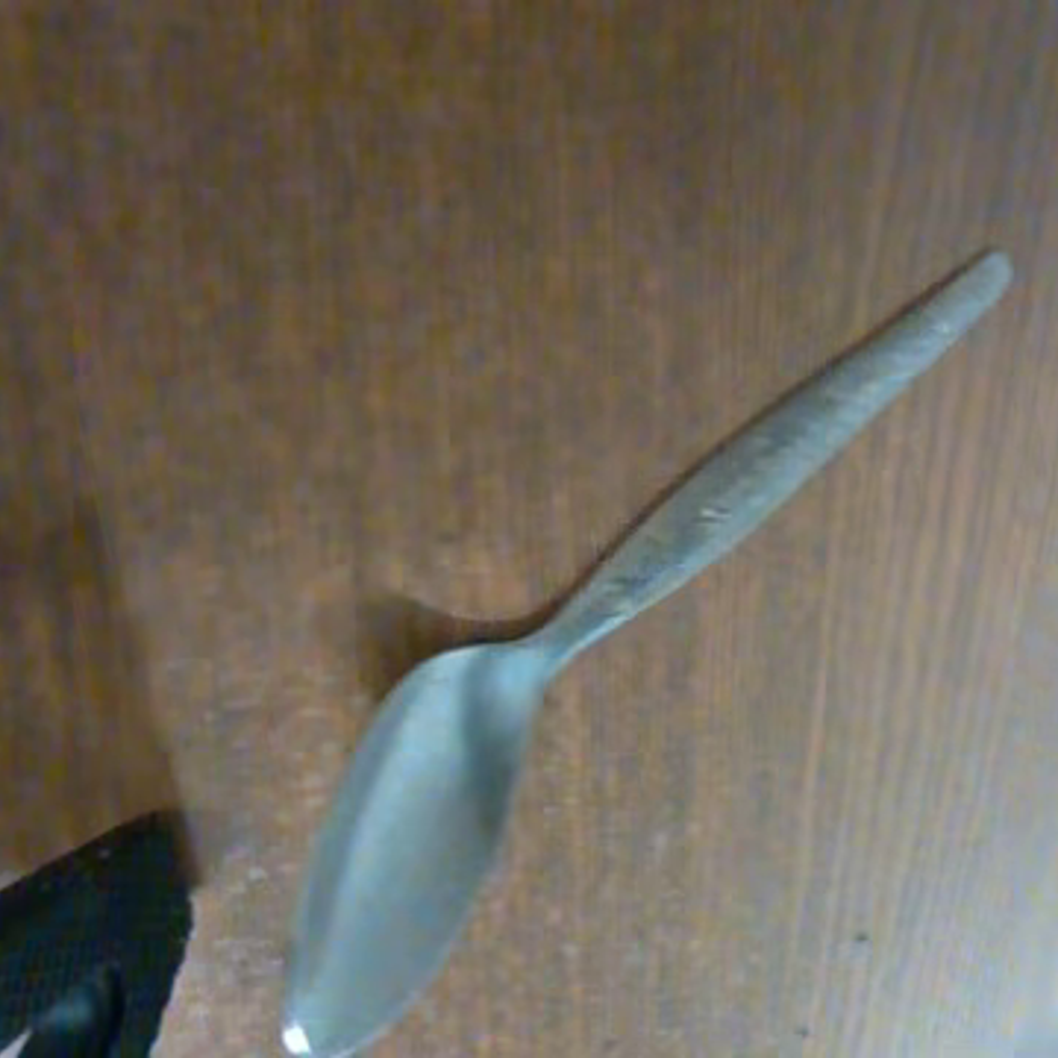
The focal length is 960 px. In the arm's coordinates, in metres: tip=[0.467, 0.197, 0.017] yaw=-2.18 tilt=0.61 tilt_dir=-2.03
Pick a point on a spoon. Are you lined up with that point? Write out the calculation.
Spoon: pixel (407, 853)
Spot straight below the gripper: (511, 746)
Offset right in the image ≈ -0.015 m
Offset up in the image ≈ -0.008 m
Image right, in the arm's axes = (cos(yaw), sin(yaw)) = (cos(-2.18), sin(-2.18)) = (-0.572, -0.820)
Image up, in the arm's axes = (-sin(yaw), cos(yaw)) = (0.820, -0.572)
Move = offset right · image right + offset up · image up = -0.015 · (-0.572, -0.820) + (-0.008) · (0.820, -0.572) = (0.002, 0.017) m
New position = tip + move = (0.467, 0.197) + (0.002, 0.017) = (0.469, 0.214) m
Distance to move = √(0.002² + 0.017²) = 0.017 m
Lined up (within 0.02 m)? 0.017 < 0.02, so yes
